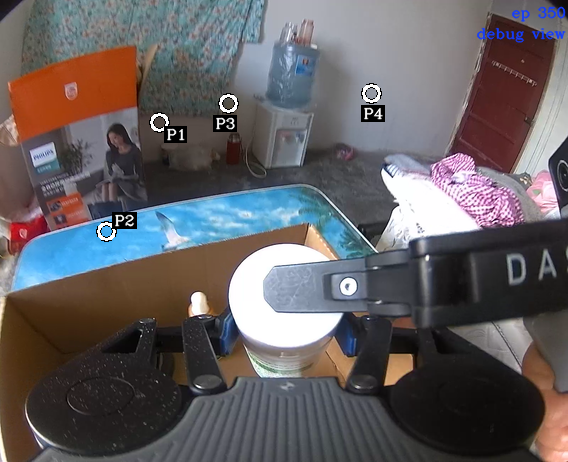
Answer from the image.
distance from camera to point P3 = 1.41 m
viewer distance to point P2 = 0.33 m
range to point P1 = 1.31 m
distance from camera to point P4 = 1.67 m
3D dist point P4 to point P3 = 1.04 m
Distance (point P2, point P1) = 1.29 m
